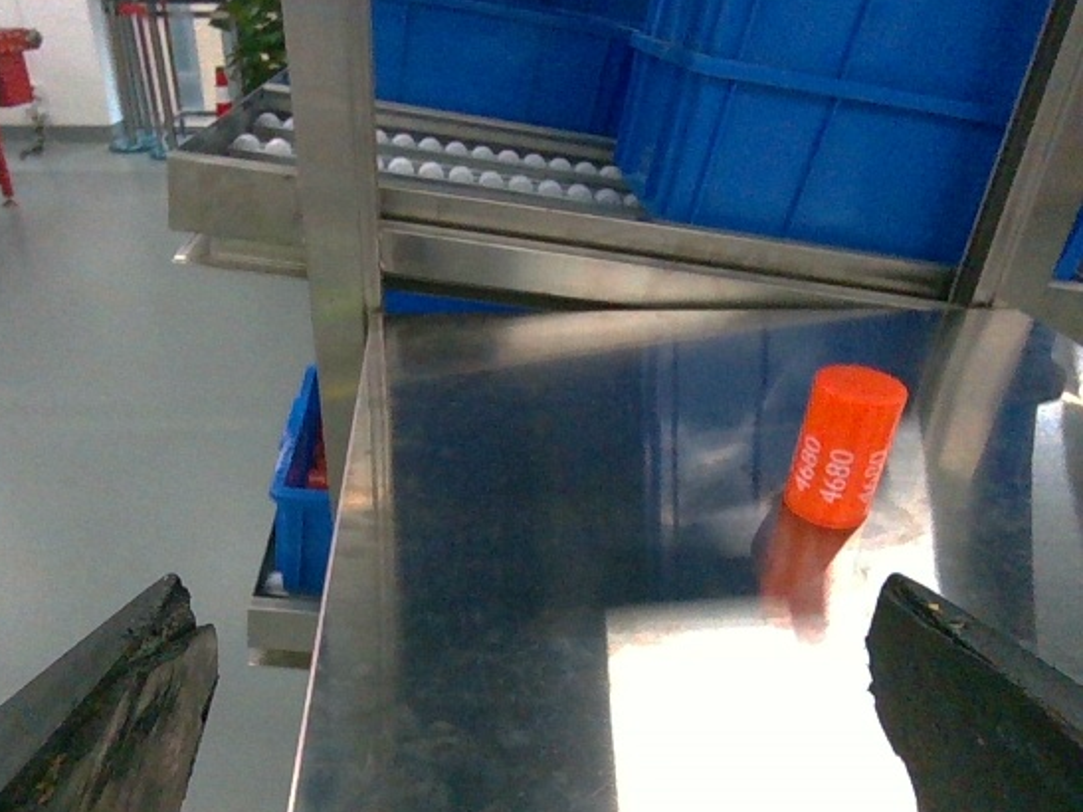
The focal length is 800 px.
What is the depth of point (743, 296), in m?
0.759
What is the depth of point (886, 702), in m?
0.101
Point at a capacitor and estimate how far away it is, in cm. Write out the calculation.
Location: (844, 448)
Opposite edges: (815, 525), (868, 367)
Apparent size = sqrt((868 - 815)**2 + (525 - 367)**2) = 167 px
Actual size ~ 9.4 cm
Depth = focal length * actual size / apparent size = 800 * 9.4 / 167 = 45.0 cm
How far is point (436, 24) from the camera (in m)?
1.123
